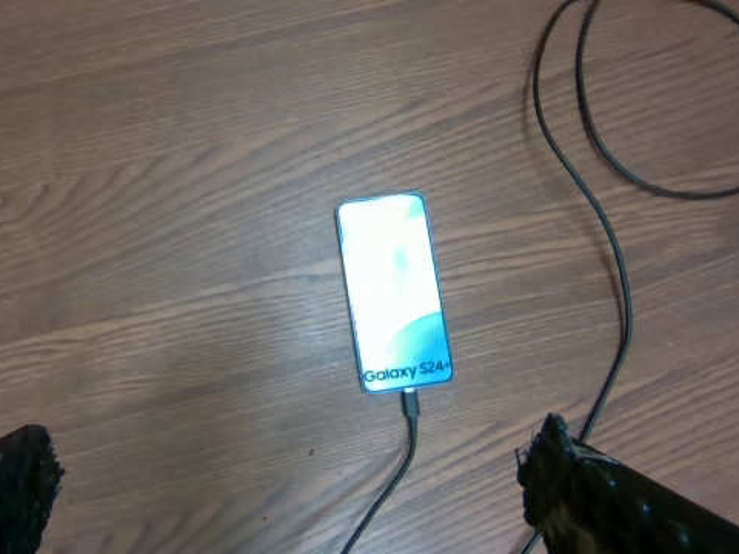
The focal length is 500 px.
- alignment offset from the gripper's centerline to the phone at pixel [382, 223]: right by 68 mm, down by 70 mm
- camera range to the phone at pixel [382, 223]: 414 mm
